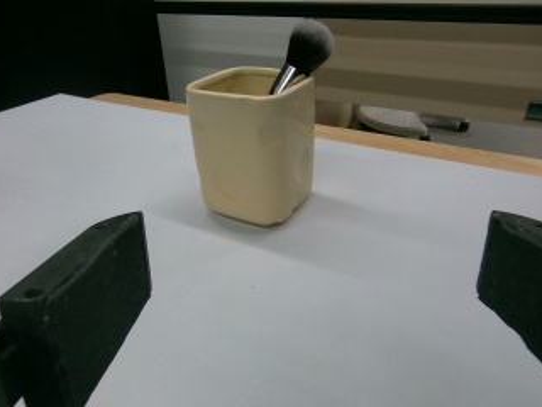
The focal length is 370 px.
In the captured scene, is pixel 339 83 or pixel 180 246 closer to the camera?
pixel 180 246

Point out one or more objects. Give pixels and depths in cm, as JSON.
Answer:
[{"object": "cream square cup", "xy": [253, 144], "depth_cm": 25.9}, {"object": "makeup brush", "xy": [302, 51], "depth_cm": 27.4}]

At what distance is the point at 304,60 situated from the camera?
276mm

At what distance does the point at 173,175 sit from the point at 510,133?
6.913ft

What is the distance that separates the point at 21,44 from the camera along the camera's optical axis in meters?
1.36

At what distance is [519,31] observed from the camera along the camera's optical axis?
43.58 inches

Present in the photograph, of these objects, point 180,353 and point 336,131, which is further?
point 336,131

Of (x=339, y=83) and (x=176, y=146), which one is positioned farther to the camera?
(x=339, y=83)

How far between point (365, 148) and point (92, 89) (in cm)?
154.9

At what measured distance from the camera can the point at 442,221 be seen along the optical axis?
30.1 cm

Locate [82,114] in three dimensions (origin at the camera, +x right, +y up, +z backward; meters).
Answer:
(-0.291, 0.138, -0.576)

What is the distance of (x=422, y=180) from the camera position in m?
0.36

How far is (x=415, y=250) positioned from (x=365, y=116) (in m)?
1.84

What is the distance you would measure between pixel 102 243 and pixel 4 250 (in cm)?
29.4

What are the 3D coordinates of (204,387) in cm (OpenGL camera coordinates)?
(-3.4, -9.5, -19.0)

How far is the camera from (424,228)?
29.5 cm

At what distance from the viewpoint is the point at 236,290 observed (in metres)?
0.25

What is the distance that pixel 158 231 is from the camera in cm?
30.8
